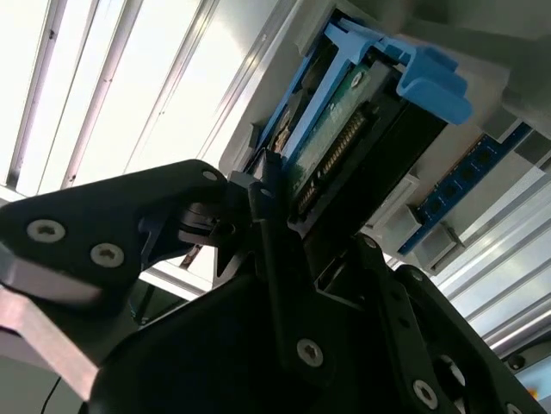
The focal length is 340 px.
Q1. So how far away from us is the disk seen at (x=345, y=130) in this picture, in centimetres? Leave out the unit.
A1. 11.0

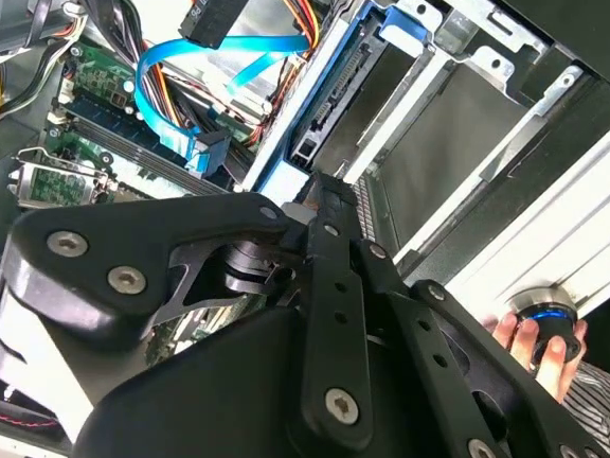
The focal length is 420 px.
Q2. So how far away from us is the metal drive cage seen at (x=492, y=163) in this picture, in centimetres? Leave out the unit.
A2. 17.2

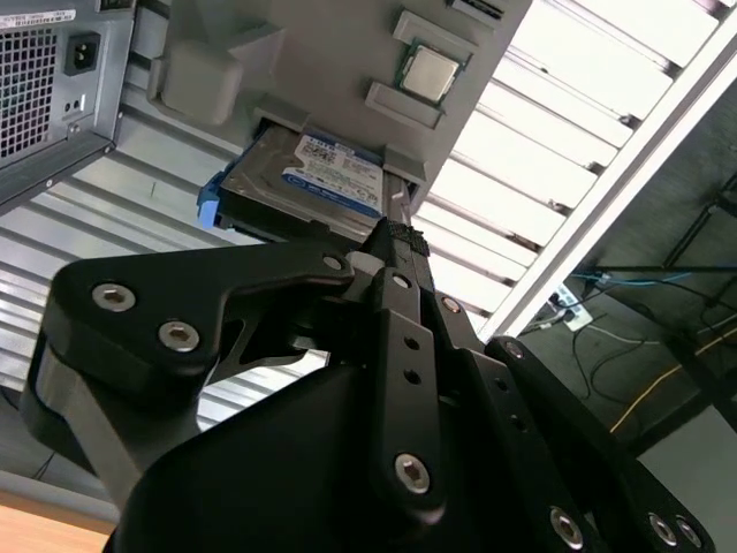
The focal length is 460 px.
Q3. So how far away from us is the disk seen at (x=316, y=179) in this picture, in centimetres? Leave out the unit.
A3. 26.1

